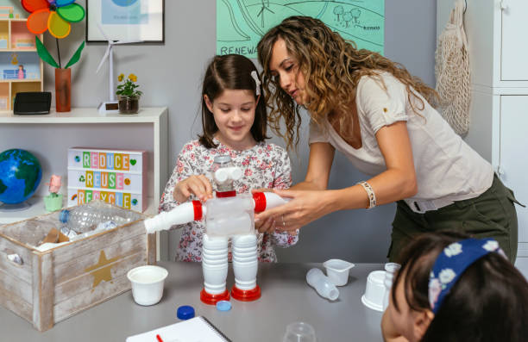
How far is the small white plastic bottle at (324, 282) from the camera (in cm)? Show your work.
Edges: (308, 270), (336, 300)
Actual span ≈ 10.1 cm
Span in pixels = √((336 - 308)² + (300 - 270)²) = 41 px
Focal length ≈ 480 px
Depth = focal length × actual span / span in pixels = 480 × 10.1 / 41 = 118.2 cm
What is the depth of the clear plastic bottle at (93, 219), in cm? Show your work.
Edges: (61, 225), (127, 211)
Actual span ≈ 18.1 cm
Span in pixels = √((127 - 61)² + (225 - 211)²) = 67 px
Depth = focal length × actual span / span in pixels = 480 × 18.1 / 67 = 129.7 cm
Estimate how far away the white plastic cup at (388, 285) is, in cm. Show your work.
Edges: (397, 263), (383, 309)
Actual span ≈ 10.7 cm
Span in pixels = √((397 - 383)² + (309 - 263)²) = 48 px
Depth = focal length × actual span / span in pixels = 480 × 10.7 / 48 = 107.0 cm
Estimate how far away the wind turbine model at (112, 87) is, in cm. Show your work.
Edges: (134, 25), (131, 113)
Actual span ≈ 38.5 cm
Span in pixels = √((134 - 131)² + (113 - 25)²) = 88 px
Depth = focal length × actual span / span in pixels = 480 × 38.5 / 88 = 210.0 cm
